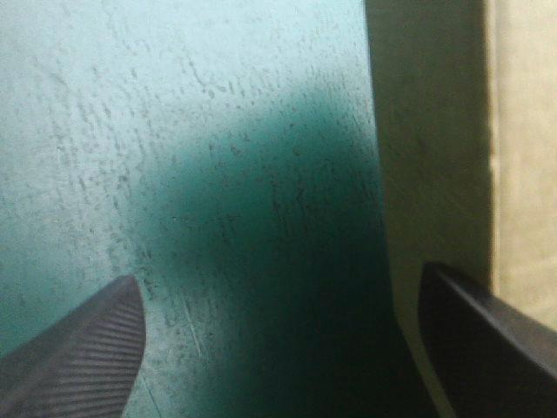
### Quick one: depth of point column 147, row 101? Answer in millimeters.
322 millimeters

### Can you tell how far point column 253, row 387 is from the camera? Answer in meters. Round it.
0.33 meters

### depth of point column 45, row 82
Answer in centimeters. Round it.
29 centimeters

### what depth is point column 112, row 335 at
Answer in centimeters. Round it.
10 centimeters

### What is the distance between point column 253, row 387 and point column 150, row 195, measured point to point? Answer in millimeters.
165 millimeters

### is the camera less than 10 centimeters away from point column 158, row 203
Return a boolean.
False

